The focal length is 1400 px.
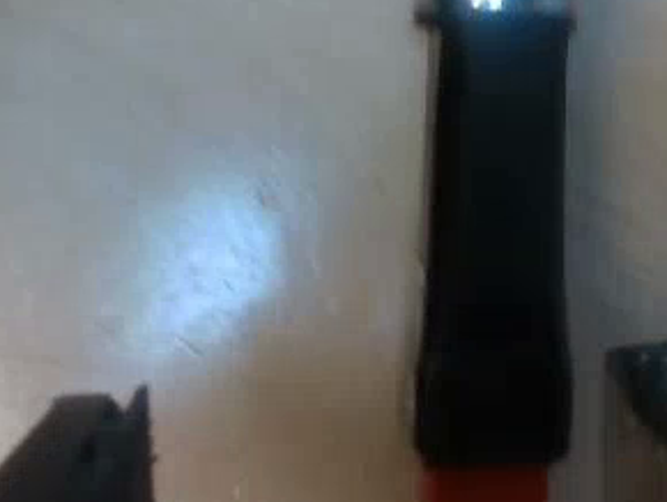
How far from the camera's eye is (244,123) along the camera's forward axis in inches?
9.80

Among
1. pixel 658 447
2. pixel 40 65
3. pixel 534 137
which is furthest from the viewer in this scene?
pixel 40 65

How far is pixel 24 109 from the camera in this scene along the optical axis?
0.248 m

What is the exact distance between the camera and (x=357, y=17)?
0.249m

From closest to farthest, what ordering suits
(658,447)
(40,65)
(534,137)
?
1. (658,447)
2. (534,137)
3. (40,65)

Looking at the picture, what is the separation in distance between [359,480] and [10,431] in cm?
6.2

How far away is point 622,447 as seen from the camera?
0.118 m

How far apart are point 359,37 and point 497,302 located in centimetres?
5.7

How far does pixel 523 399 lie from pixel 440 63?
0.055 metres

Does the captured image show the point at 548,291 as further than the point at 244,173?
No

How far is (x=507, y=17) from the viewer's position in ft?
0.700

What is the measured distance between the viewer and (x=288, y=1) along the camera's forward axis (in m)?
0.248

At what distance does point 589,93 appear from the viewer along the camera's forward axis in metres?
0.250

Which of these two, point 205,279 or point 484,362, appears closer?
point 484,362

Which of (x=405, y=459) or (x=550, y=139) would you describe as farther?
(x=405, y=459)

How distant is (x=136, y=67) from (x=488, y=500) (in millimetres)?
96

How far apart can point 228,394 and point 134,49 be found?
6.3 cm

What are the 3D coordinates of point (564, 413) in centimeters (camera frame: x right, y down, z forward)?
(3.7, 2.6, 22.8)

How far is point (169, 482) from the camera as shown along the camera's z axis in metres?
0.250

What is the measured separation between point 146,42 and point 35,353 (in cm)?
5.8

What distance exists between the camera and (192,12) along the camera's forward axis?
0.813ft

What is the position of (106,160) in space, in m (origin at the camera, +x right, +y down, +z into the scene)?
(-0.040, -0.016, 0.248)

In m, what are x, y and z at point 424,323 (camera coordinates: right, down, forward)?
(0.015, 0.012, 0.226)
